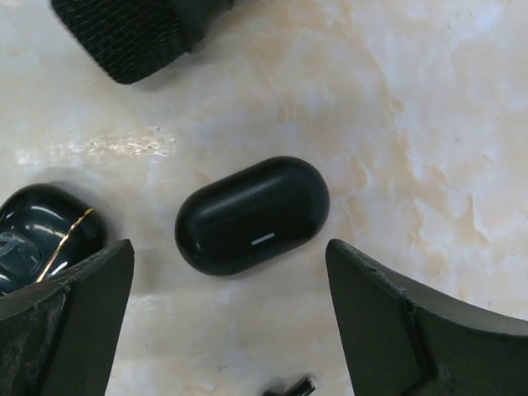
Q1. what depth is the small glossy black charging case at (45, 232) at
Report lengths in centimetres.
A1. 14.0 cm

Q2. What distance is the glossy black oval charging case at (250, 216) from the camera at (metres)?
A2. 0.143 m

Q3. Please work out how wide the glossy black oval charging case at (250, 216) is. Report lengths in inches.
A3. 1.5 in

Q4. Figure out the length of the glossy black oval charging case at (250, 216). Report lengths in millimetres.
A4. 65 mm

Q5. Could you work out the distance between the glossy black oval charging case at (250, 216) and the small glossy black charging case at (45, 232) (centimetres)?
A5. 8.0 cm

